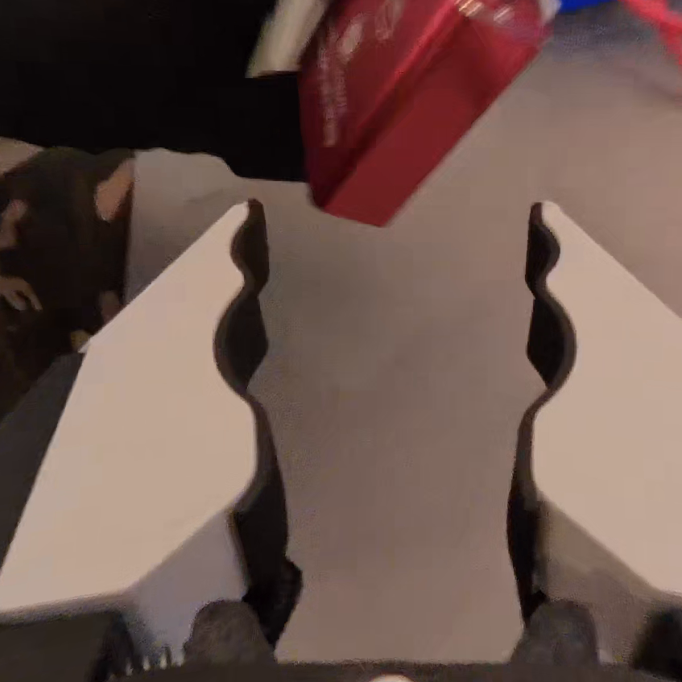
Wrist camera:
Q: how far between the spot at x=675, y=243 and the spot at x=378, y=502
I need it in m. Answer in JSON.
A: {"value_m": 0.194}
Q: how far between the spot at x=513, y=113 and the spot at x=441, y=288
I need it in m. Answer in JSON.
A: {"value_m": 0.120}
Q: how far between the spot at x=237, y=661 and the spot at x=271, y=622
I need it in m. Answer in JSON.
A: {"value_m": 0.263}
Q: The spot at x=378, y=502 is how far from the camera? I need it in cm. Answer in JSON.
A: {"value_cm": 31.2}
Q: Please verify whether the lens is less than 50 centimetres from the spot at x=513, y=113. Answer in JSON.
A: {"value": true}
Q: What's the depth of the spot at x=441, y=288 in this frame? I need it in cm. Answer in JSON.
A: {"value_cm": 33.9}
